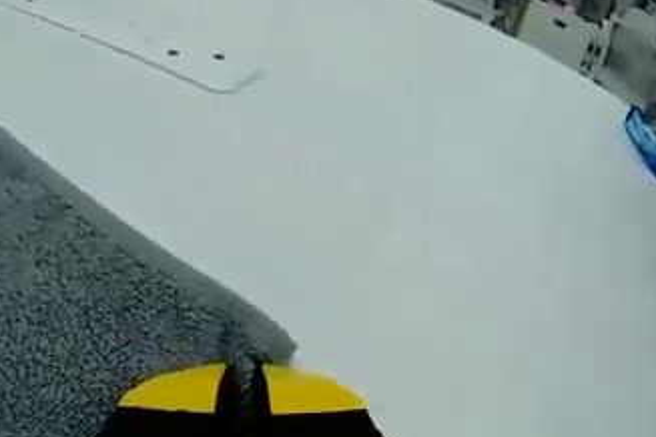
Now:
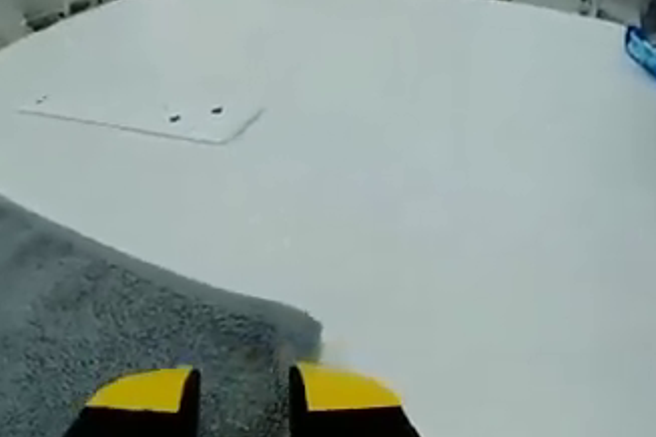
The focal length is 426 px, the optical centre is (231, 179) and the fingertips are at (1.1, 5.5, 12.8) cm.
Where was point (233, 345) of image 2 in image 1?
[197, 344]
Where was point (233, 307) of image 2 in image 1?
[203, 297]
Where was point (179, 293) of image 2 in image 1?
[140, 261]
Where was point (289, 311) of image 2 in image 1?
[261, 320]
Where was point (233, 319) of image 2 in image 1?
[201, 313]
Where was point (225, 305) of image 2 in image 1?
[194, 292]
